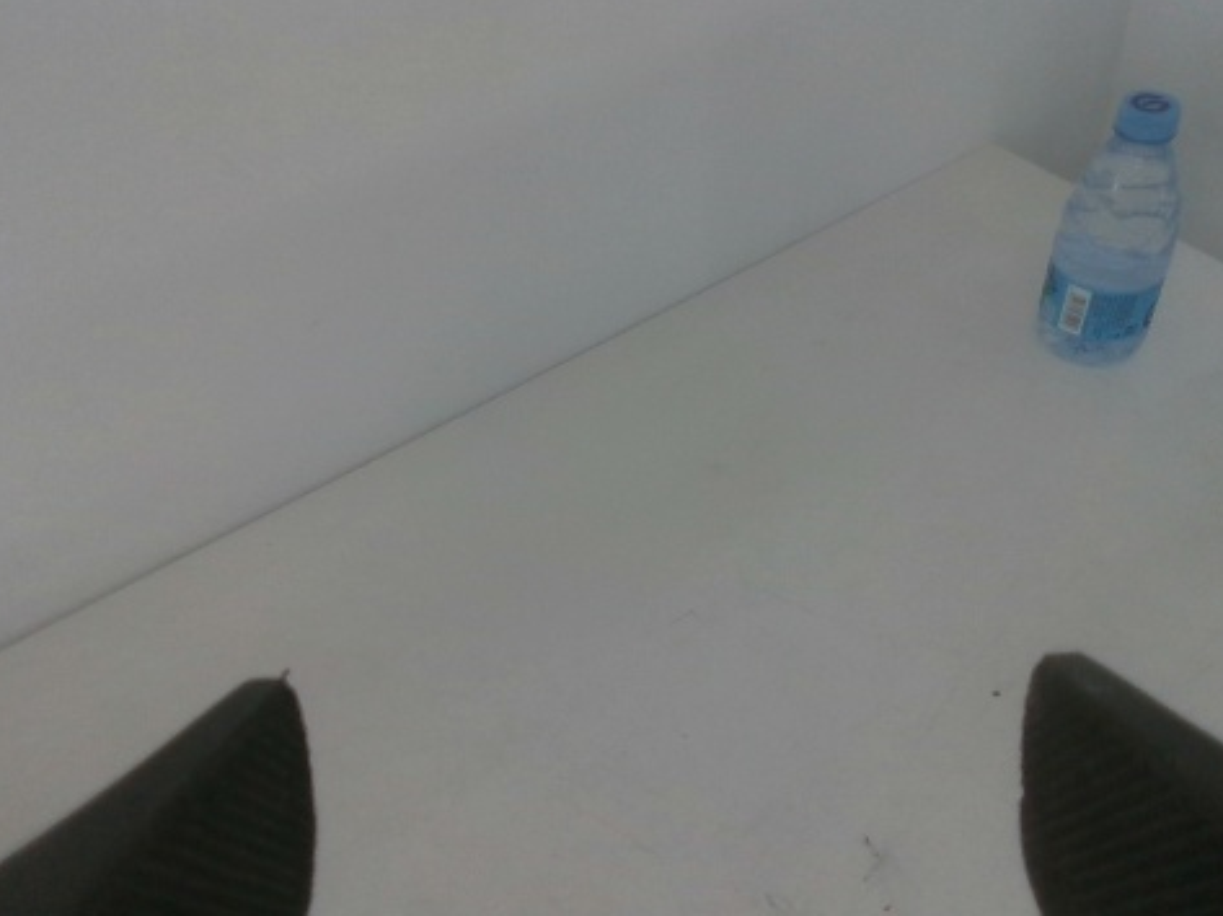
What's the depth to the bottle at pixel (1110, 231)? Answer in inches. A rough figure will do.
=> Approx. 25 inches
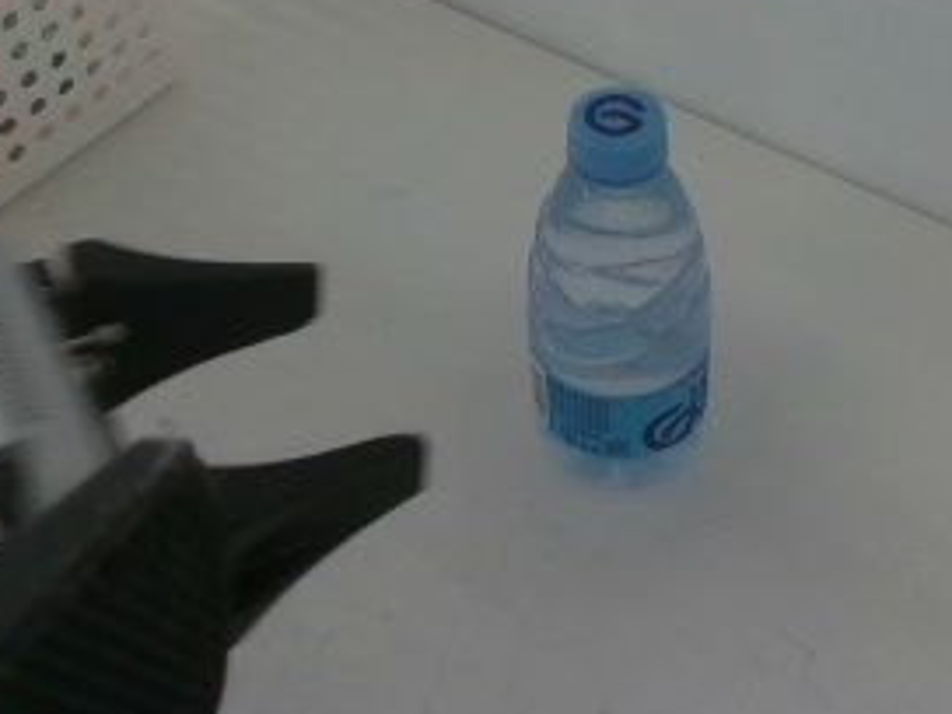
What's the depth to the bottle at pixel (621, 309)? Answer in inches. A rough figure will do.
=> Approx. 20 inches
